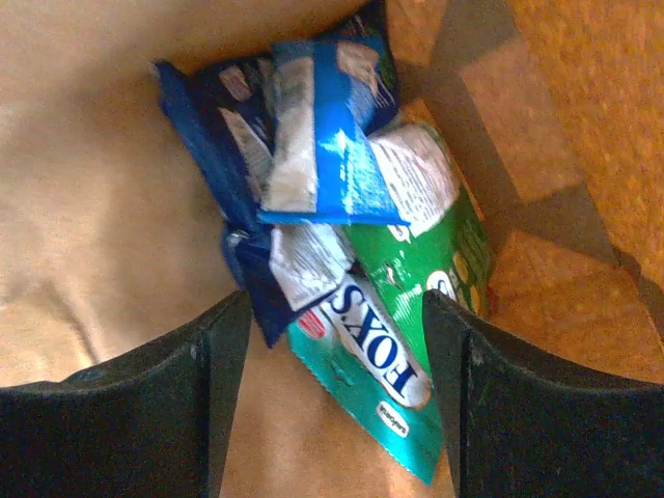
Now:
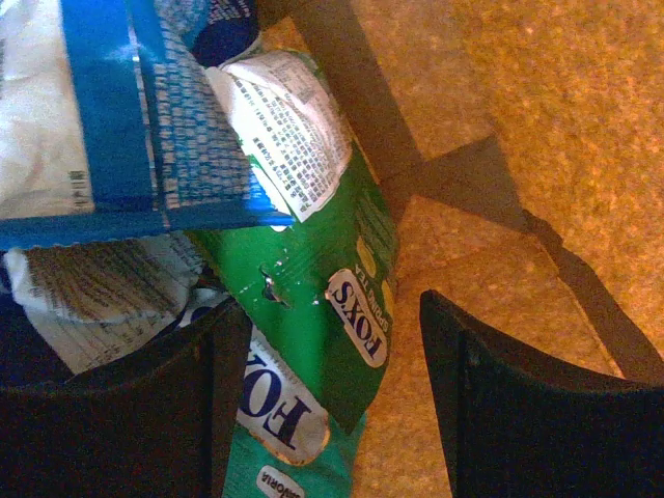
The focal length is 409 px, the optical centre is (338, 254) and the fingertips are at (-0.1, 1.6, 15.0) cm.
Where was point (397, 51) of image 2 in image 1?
[502, 120]
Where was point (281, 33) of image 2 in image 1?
[414, 108]
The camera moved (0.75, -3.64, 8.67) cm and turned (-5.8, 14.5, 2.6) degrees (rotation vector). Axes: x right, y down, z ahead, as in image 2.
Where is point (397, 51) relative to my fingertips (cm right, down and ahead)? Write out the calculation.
In image 1: (502, 120)
Lens distortion: too large to triangulate
Estimated depth: about 18.8 cm
Right of the camera = (x - centre x) * depth / focal length = (397 - 338) * 18.8 / 409 = 2.7 cm
Down from the camera = (y - centre y) * depth / focal length = (51 - 254) * 18.8 / 409 = -9.3 cm
Offset = (right, down, depth) - fingertips = (2.7, -9.3, 18.8) - (-0.1, 1.6, 15.0) = (2.8, -10.9, 3.8) cm
Between the fingers? no
